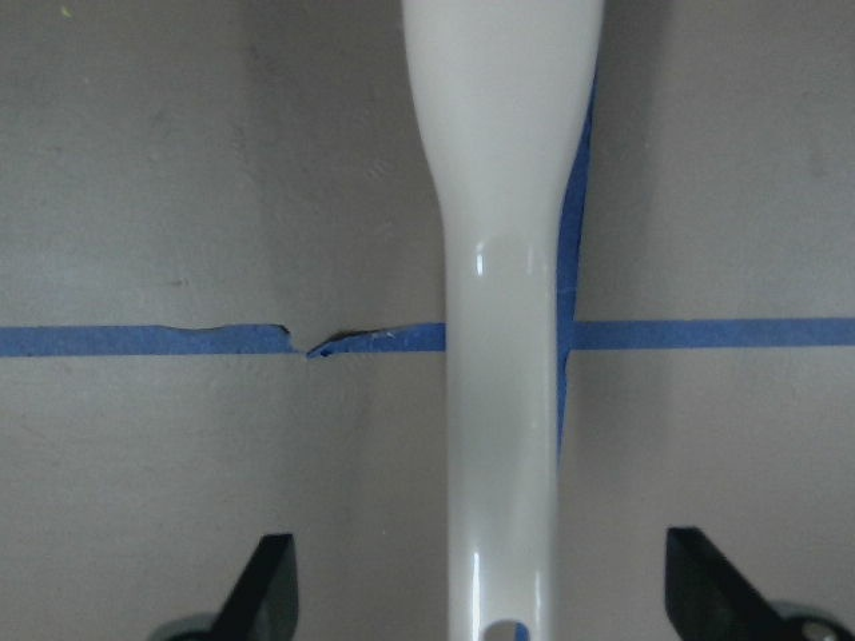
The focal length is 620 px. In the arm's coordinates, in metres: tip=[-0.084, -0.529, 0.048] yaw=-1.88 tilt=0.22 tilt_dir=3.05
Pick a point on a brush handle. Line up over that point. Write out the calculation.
Brush handle: at (500, 67)
Going straight down, the gripper lands at: (476, 546)
Error right in the picture ≈ 0.004 m
Error up in the picture ≈ 0.113 m
Picture right, in the arm's axes = (cos(yaw), sin(yaw)) = (cos(-1.88), sin(-1.88)) = (-0.304, -0.953)
Picture up, in the arm's axes = (-sin(yaw), cos(yaw)) = (0.953, -0.304)
Move = error right × picture right + error up × picture up = 0.004 × (-0.304, -0.953) + 0.113 × (0.953, -0.304) = (0.106, -0.038) m
Goal = tip + move = (-0.084, -0.529) + (0.106, -0.038) = (0.022, -0.567) m
Length of the move = √(0.106² + (-0.038)²) = 0.113 m
Lined up to begin with (within 0.02 m)? 0.113 ≥ 0.02, so no
